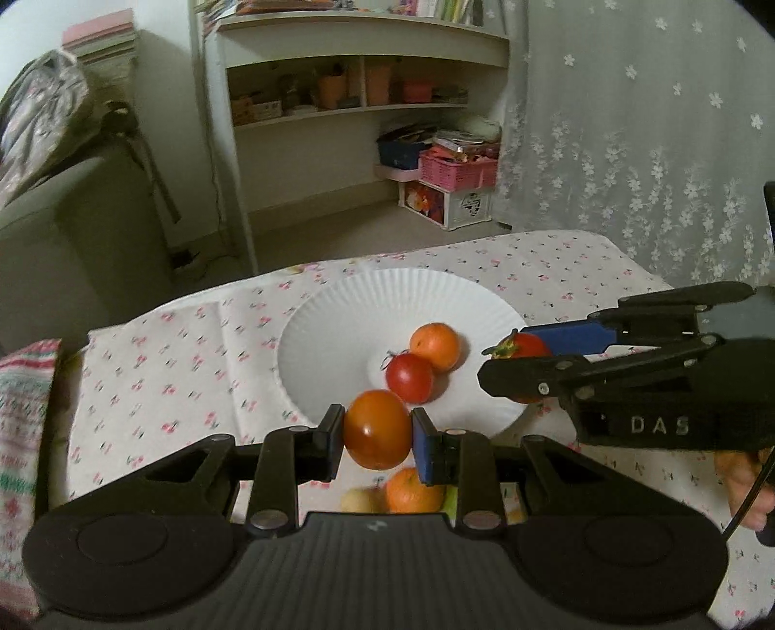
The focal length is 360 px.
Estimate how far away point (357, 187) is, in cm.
139.7
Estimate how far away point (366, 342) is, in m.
0.328
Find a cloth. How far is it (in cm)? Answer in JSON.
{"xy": [189, 370], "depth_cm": 32.1}
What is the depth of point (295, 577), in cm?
4.6
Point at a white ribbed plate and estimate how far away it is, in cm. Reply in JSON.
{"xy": [337, 339], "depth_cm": 31.7}
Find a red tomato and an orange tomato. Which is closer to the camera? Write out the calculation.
Red tomato: at (407, 375), depth ≈ 26.5 cm
Orange tomato: at (378, 425), depth ≈ 12.9 cm
Compare the depths: 12.9 < 26.5
Closer to the camera: orange tomato
